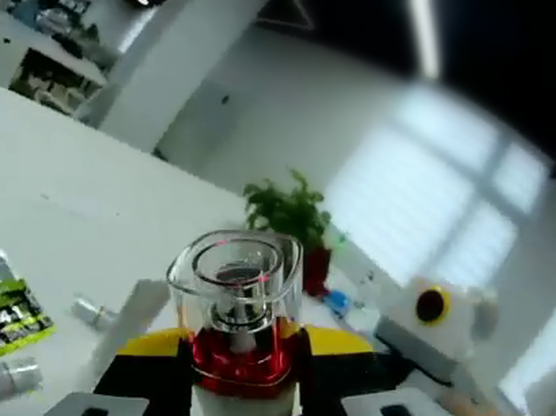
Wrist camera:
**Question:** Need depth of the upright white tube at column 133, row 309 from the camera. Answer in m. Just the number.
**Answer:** 0.25

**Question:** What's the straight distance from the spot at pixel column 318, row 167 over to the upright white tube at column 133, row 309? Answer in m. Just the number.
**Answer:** 2.66

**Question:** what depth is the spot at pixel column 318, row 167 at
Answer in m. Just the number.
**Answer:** 2.80

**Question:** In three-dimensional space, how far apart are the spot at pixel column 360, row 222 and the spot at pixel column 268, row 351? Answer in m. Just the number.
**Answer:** 2.55

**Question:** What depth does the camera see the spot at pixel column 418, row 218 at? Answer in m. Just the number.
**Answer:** 2.31

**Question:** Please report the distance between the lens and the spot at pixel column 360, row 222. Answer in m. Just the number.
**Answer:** 2.52

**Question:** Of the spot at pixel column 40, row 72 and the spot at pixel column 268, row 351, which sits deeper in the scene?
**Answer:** spot at pixel column 40, row 72

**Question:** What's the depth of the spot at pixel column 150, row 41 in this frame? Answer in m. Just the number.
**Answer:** 2.37

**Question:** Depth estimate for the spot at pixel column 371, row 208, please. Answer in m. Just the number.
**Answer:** 2.50

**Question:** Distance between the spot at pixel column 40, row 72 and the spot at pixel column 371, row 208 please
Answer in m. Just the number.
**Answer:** 3.80

